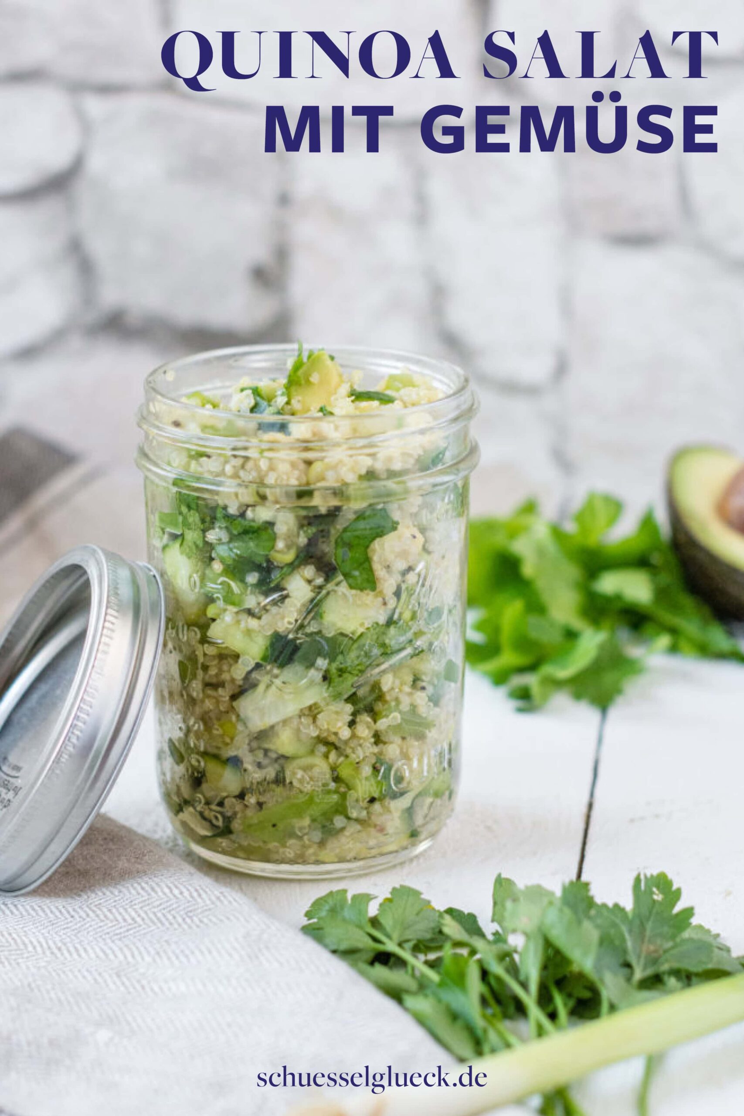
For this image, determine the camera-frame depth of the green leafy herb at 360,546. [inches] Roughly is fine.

~19 in

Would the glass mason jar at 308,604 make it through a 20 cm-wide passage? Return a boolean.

True

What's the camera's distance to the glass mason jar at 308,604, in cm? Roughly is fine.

~48 cm

